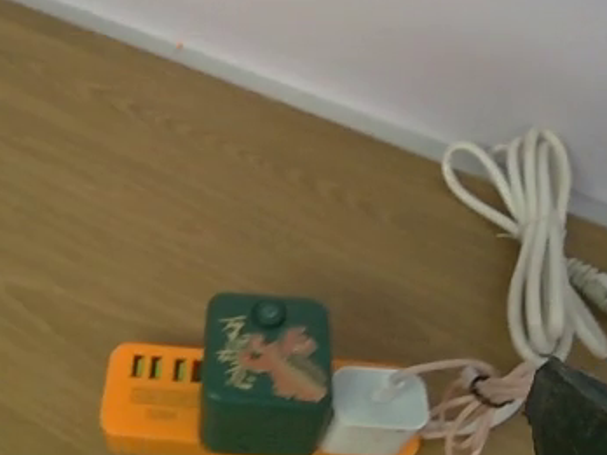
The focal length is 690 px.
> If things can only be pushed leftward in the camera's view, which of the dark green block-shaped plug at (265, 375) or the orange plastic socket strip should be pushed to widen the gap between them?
The orange plastic socket strip
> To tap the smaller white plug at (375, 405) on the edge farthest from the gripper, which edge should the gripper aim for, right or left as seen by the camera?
Right
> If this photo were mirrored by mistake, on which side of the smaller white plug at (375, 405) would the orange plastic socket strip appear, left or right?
Right
